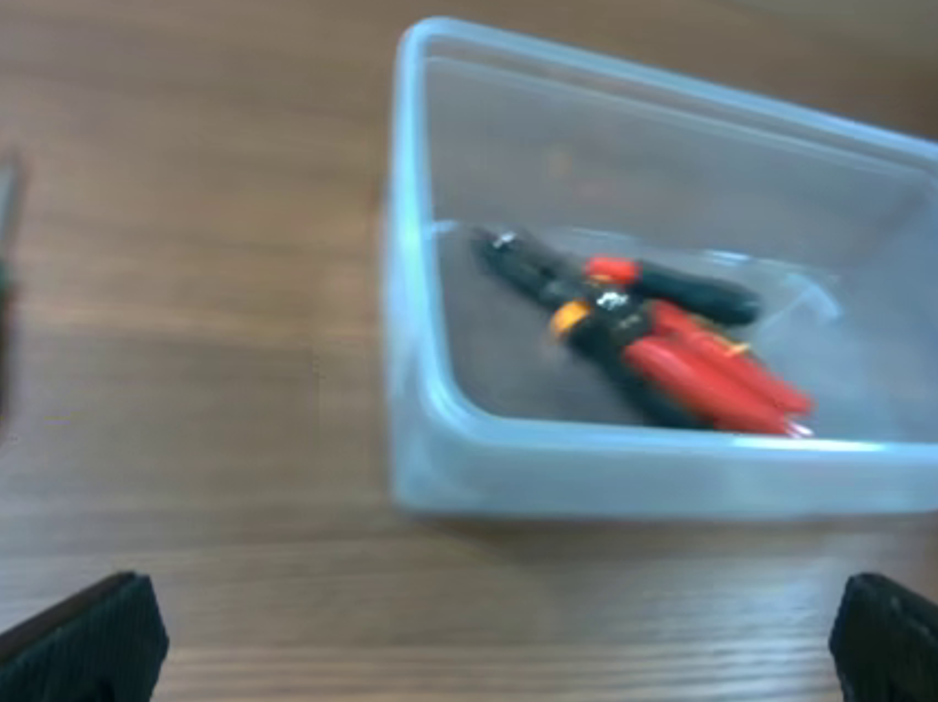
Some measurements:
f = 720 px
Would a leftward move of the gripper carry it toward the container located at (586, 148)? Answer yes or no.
No.
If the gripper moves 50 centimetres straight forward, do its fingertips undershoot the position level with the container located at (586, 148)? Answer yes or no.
No.
